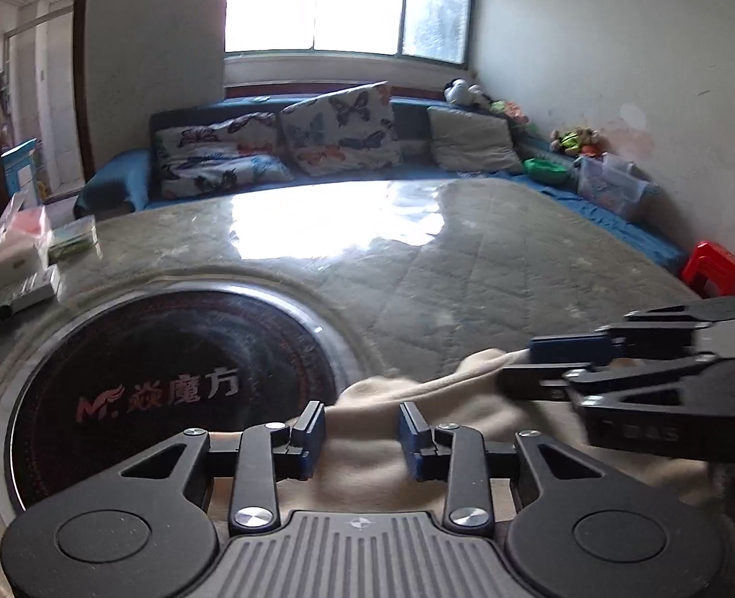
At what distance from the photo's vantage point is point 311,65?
2.209 metres

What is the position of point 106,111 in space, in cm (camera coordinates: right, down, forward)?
(-132.2, -99.2, 137.3)

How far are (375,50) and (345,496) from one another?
9.992ft

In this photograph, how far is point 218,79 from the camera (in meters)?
1.580

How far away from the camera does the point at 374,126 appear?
5.941ft

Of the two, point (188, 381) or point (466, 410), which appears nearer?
point (466, 410)

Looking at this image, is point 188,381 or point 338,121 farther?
point 338,121

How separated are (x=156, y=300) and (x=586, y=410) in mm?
297

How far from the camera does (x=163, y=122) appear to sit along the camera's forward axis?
58.22 inches

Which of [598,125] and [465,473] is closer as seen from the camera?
[465,473]

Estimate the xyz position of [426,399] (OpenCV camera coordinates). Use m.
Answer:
(0.027, 0.046, 0.165)

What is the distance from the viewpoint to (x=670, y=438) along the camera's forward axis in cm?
8.4

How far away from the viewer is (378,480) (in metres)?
0.142

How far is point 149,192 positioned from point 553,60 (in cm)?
255.7

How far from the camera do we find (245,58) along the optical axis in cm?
200.8

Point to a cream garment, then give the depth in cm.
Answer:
(374,419), 15.9 cm

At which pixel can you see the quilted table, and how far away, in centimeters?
(459, 279), 31.9 centimeters

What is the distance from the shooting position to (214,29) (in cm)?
141.7

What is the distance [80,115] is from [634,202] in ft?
9.512

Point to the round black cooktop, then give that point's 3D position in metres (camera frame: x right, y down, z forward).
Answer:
(170, 384), at (-0.121, 0.051, 0.201)
